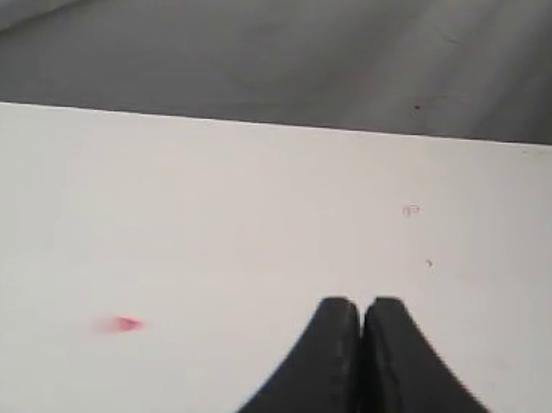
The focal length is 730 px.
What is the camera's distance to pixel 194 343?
495mm

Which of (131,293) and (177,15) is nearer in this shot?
(131,293)

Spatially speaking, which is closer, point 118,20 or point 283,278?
point 283,278

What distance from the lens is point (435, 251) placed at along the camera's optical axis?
1.894 feet

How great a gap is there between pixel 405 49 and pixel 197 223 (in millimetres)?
485

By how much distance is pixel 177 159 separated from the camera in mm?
685

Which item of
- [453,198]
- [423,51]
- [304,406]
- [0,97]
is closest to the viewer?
[304,406]

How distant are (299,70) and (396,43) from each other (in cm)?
13.6

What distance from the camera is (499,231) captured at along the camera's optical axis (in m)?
0.60

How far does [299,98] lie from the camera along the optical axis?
3.349 feet

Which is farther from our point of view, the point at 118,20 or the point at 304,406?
the point at 118,20

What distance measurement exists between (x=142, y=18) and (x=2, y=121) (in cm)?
30.7

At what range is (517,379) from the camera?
46.9cm

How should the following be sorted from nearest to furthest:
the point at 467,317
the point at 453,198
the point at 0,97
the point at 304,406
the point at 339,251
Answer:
the point at 304,406, the point at 467,317, the point at 339,251, the point at 453,198, the point at 0,97

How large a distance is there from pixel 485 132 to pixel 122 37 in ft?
1.69

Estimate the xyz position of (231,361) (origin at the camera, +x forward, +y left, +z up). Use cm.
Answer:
(48.2, 2.8, -10.0)

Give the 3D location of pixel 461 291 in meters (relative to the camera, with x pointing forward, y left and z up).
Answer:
(0.538, -0.138, -0.064)

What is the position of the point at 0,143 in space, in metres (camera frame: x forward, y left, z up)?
(0.699, 0.248, 0.058)

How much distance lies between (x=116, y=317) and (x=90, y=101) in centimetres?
60.1

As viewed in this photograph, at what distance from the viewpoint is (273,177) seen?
663mm

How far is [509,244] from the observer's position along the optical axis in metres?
0.58

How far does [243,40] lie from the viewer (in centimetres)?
98.2

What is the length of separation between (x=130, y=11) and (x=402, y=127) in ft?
1.30
